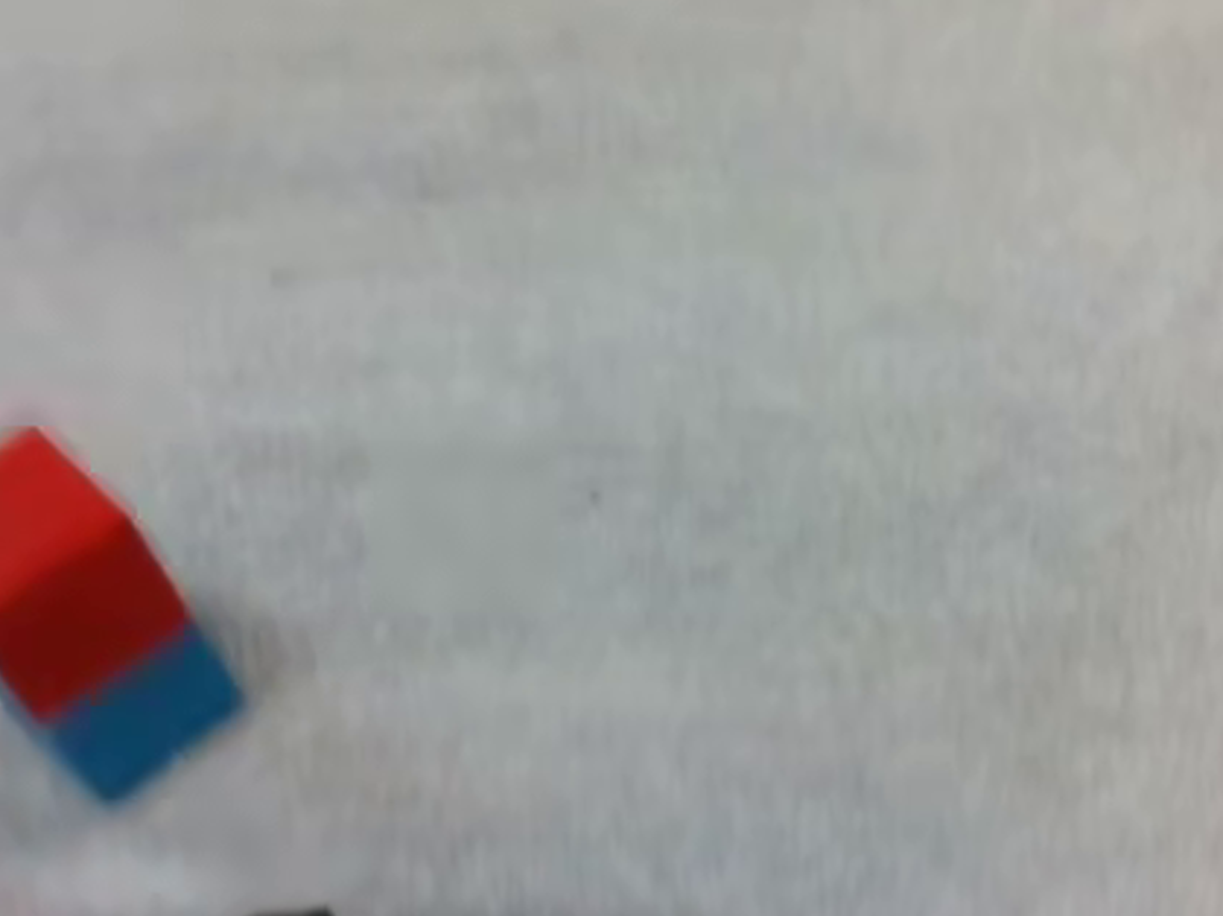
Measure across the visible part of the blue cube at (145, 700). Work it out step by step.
Physical span ≈ 4.0 cm
Edge pixels: (60, 760), (213, 653)
Apparent span = √((213 - 60)² + (760 - 653)²) = 187 px
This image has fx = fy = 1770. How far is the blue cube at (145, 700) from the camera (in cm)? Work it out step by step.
Distance = focal length × physical span / apparent span = 1770 × 4.0 / 187 = 37.9 cm
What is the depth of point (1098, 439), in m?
0.47
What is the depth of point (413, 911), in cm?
38.9
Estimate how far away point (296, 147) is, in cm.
60.8
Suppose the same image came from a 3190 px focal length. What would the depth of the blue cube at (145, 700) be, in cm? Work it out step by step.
Distance = focal length × physical span / apparent span = 3190 × 4.0 / 187 = 68.2 cm
